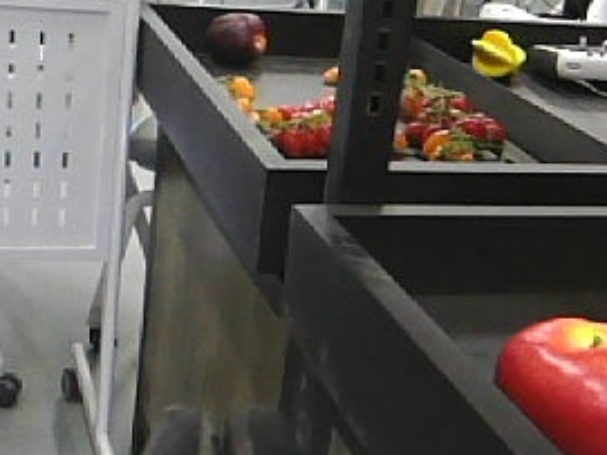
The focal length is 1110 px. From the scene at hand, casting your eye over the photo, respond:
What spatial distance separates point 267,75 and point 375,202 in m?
0.667

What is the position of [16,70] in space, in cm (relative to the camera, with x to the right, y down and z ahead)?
(-38.5, -21.1, 146.9)

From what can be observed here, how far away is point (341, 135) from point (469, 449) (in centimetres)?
35.3

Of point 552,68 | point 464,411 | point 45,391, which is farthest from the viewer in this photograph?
point 45,391

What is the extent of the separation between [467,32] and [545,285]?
2.838ft

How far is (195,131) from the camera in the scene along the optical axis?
1193mm

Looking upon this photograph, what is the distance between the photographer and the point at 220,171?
1.094m

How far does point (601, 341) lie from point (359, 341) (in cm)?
15.9

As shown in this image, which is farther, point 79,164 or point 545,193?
point 79,164

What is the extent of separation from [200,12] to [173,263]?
1.245 ft

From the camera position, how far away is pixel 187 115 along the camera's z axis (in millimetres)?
1238

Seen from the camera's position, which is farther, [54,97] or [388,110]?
[54,97]

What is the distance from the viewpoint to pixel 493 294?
92.1cm

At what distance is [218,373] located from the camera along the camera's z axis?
1285 mm

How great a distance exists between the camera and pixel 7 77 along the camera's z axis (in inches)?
57.76

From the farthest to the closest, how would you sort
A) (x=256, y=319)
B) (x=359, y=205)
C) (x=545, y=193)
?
(x=256, y=319) → (x=545, y=193) → (x=359, y=205)

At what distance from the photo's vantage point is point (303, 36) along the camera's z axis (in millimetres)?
1663

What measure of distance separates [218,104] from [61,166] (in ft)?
1.608

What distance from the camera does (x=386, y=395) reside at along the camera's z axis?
2.319 feet

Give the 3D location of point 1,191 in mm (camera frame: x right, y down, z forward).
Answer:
(-421, -50, 1524)

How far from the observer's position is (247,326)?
118.0cm

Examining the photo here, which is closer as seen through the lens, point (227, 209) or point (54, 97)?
point (227, 209)

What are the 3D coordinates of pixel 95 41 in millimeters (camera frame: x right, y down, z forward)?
(-281, -252, 1483)
